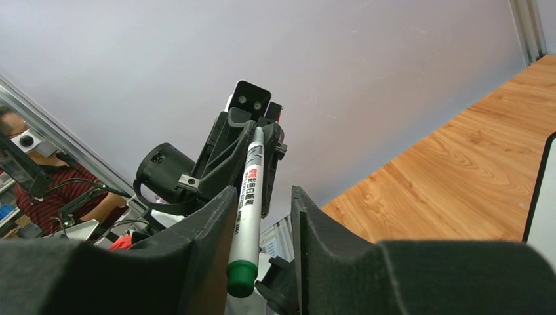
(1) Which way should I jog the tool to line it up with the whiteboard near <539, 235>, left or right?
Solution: right
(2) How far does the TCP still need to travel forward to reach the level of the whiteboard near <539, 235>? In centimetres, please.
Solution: 6.7 cm
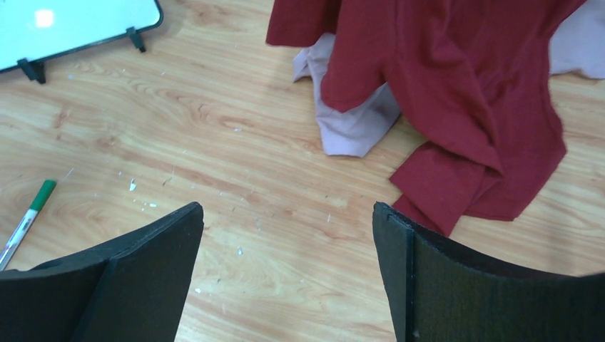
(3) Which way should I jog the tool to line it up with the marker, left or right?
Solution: left
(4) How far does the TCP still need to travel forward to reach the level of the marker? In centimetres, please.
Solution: 15.9 cm
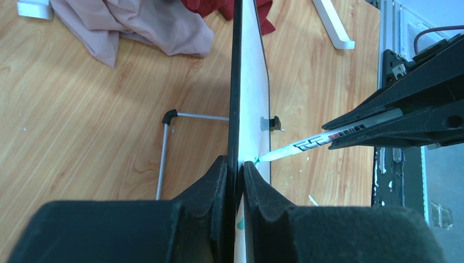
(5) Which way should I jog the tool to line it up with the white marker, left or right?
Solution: right
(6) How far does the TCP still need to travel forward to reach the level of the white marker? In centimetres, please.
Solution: 4.1 cm
